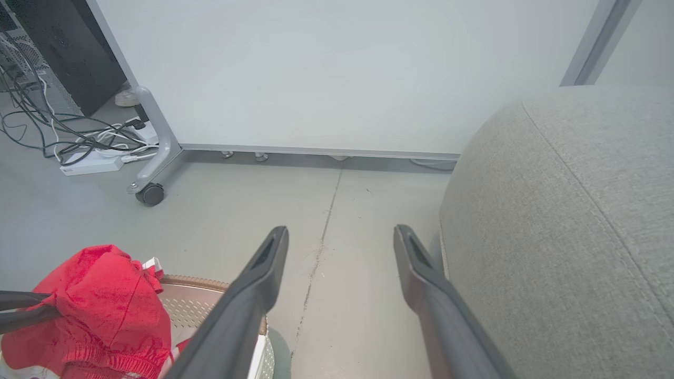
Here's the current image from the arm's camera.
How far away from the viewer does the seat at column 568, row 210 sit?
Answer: about 17.3 cm
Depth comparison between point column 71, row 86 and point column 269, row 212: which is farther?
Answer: point column 71, row 86
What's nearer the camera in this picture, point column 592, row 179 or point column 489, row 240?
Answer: point column 592, row 179
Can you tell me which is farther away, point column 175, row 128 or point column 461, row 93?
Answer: point column 175, row 128
